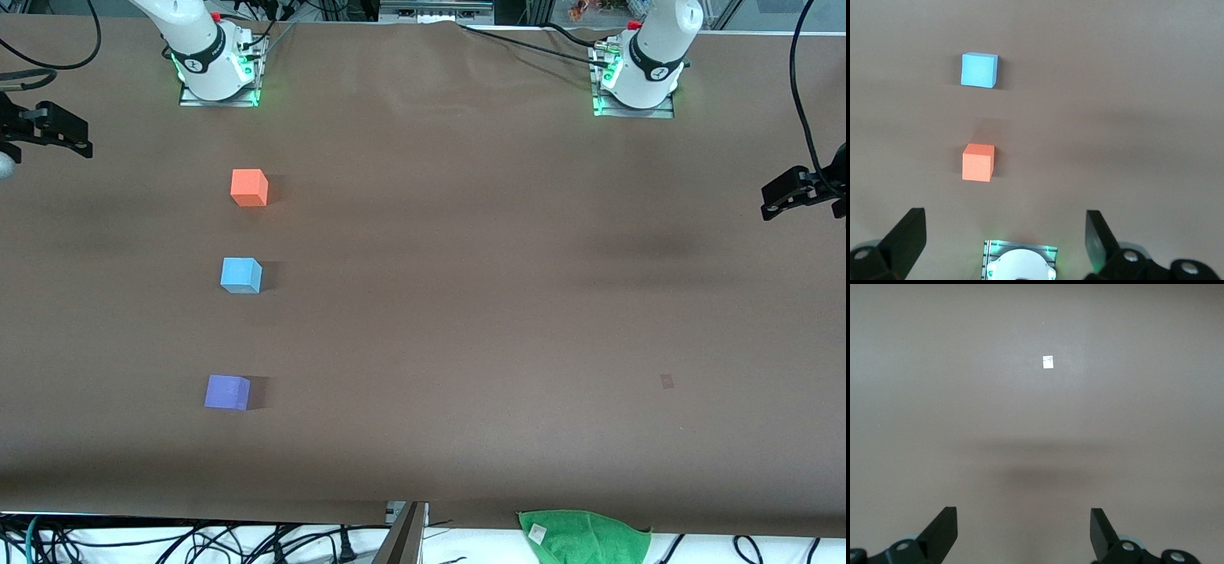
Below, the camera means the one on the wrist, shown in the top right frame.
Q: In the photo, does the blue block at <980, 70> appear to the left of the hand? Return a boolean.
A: true
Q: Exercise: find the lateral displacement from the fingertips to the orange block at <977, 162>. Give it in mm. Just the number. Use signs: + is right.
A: -91
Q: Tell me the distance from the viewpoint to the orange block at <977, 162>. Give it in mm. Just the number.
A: 583
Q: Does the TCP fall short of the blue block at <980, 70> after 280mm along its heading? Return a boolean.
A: true
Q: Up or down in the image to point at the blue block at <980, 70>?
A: up
